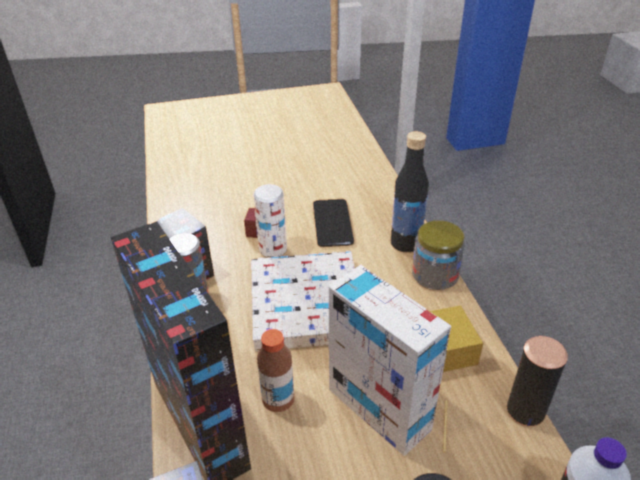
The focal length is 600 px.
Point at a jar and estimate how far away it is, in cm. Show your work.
Pixel: (438, 255)
Edges: (432, 288), (443, 221)
Span in pixels = √((443 - 432)² + (288 - 221)²) = 68 px
Physical span ≈ 11.7 cm
Distance = focal length · physical span / span in pixels = 600 · 11.7 / 68 = 103.2 cm
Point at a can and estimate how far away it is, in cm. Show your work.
Pixel: (536, 380)
Edges: (516, 374), (555, 387)
Span in pixels = √((555 - 516)² + (387 - 374)²) = 41 px
Physical span ≈ 5.1 cm
Distance = focal length · physical span / span in pixels = 600 · 5.1 / 41 = 74.6 cm
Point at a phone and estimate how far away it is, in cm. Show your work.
Pixel: (332, 223)
Edges: (315, 224), (350, 220)
Span in pixels = √((350 - 315)² + (224 - 220)²) = 35 px
Physical span ≈ 7.0 cm
Distance = focal length · physical span / span in pixels = 600 · 7.0 / 35 = 120.0 cm
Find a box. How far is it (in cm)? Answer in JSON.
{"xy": [295, 296], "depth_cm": 99.4}
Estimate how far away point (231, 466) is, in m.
0.75
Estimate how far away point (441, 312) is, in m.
0.93
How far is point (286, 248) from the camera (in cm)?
112.1
